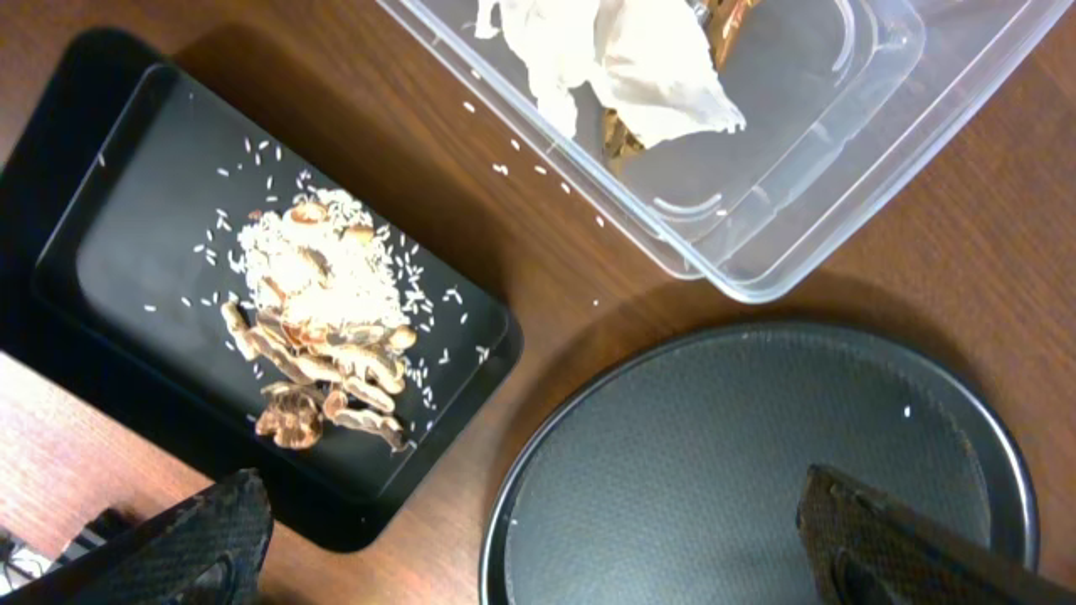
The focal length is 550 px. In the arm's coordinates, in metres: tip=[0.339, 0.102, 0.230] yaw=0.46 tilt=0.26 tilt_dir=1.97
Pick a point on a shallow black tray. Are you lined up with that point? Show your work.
Shallow black tray: at (113, 187)
Spot straight below the gripper: (530, 279)
Offset right in the picture ≈ -0.243 m
Offset up in the picture ≈ 0.054 m
Picture right, in the arm's axes = (cos(yaw), sin(yaw)) = (cos(0.46), sin(0.46)) = (0.896, 0.444)
Picture up, in the arm's axes = (-sin(yaw), cos(yaw)) = (-0.444, 0.896)
Move = offset right × picture right + offset up × picture up = -0.243 × (0.896, 0.444) + 0.054 × (-0.444, 0.896) = (-0.242, -0.060) m
Target = tip + move = (0.339, 0.102) + (-0.242, -0.060) = (0.097, 0.042) m
Distance to move = √((-0.242)² + (-0.060)²) = 0.249 m
Lined up (within 0.02 m)? 0.249 ≥ 0.02, so no
